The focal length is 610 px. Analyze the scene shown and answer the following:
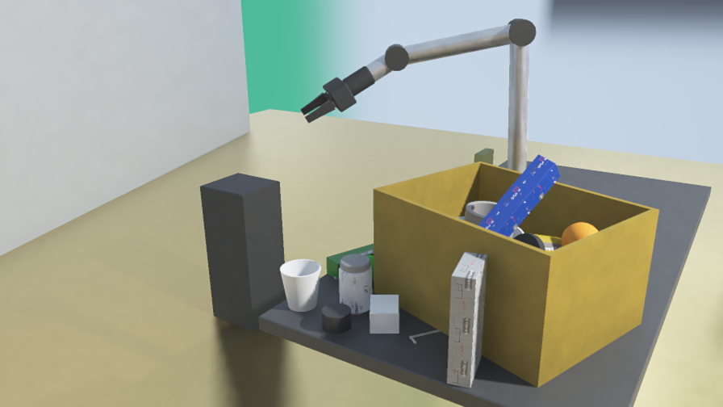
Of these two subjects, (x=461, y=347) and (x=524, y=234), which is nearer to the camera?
(x=461, y=347)

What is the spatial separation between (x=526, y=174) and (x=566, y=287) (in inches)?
9.26

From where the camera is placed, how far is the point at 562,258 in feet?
2.87

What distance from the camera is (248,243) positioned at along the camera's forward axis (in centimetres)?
245.7

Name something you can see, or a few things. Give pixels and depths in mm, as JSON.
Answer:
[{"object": "jar", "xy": [356, 283], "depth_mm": 1114}, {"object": "cup", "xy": [301, 286], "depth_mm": 1128}, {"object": "cylinder", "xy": [336, 318], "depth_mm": 1068}, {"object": "box", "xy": [466, 318], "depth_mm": 891}]

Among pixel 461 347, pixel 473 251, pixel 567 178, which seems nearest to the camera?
pixel 461 347

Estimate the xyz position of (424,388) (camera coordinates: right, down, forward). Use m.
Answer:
(0.100, 0.294, 0.965)

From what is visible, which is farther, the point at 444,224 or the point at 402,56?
the point at 402,56

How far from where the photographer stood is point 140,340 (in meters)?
2.54

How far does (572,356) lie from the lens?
97.0 centimetres

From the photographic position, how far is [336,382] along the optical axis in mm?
2247

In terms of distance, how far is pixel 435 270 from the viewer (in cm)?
106.0

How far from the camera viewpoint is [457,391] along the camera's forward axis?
929mm

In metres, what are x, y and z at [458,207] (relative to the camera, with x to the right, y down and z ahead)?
(0.210, 0.010, 1.307)

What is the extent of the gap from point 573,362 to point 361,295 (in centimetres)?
38.2

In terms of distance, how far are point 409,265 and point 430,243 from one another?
0.266 ft

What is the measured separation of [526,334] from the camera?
0.92 meters

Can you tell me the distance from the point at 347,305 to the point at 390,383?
1.23 metres
